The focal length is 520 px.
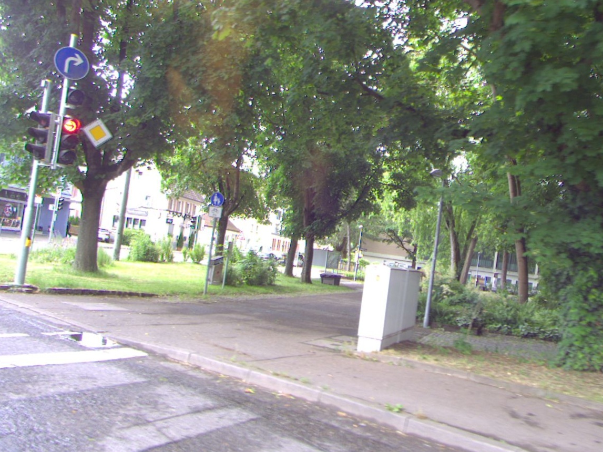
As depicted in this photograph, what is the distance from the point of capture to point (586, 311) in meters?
7.40

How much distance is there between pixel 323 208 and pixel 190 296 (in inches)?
444

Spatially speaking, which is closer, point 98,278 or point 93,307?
point 93,307

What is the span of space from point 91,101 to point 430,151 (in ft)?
34.0

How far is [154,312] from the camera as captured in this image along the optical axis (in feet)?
35.2

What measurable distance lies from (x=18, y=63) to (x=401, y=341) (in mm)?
12125

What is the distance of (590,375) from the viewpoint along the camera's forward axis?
7292 millimetres

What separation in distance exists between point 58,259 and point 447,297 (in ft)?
46.9

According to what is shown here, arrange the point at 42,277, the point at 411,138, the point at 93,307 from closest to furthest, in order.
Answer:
the point at 411,138 → the point at 93,307 → the point at 42,277

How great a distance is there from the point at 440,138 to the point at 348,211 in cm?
1769

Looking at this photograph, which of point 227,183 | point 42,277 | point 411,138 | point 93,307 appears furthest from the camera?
point 227,183

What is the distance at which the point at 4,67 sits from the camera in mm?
16338

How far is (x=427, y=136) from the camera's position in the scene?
366 inches

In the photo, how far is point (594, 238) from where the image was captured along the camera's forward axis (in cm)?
694

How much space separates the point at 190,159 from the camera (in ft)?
89.6

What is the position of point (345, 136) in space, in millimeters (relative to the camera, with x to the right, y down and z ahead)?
(1175, -2224, 13587)

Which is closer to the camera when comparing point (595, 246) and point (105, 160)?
point (595, 246)

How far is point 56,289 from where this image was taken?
11.5 m

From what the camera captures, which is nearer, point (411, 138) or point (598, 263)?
point (598, 263)

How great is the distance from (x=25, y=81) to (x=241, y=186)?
718 inches

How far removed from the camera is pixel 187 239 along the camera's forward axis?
2629 inches

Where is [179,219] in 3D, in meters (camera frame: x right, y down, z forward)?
(-14.14, -0.69, 64.04)

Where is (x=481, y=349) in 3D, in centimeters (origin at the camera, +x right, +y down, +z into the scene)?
(353, 233, 971)
